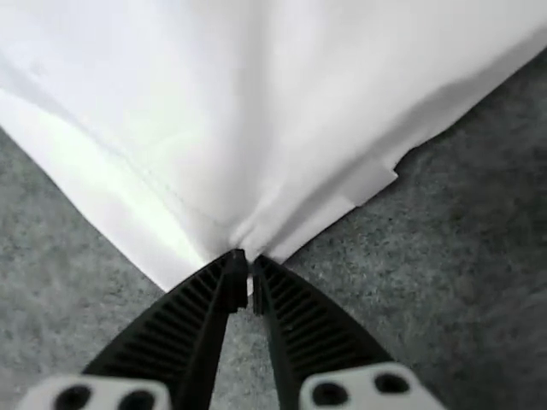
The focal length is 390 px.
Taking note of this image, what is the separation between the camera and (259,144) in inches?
5.23

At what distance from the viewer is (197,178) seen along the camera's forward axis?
13.7cm

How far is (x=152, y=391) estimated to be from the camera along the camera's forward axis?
7.1 cm

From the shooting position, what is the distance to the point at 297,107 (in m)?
0.131

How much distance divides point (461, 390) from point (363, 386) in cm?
10.6

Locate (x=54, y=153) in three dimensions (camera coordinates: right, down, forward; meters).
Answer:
(-0.068, -0.015, 0.127)

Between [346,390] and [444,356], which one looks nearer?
[346,390]

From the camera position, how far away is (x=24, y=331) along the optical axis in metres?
0.145

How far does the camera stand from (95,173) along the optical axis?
13.2cm

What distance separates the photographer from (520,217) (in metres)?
0.129

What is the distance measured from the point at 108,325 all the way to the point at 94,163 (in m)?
0.058

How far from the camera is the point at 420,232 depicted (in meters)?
0.132

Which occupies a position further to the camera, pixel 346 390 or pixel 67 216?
pixel 67 216

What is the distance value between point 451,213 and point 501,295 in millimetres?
38

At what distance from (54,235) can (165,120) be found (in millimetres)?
54

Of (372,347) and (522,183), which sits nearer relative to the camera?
(372,347)

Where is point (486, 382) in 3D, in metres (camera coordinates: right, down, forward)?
(0.086, 0.071, 0.150)

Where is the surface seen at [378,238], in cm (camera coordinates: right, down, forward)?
(3.9, 1.3, 13.4)

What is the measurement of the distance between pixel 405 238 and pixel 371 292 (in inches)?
0.91

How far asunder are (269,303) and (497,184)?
0.084 metres

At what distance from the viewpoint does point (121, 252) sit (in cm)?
13.4
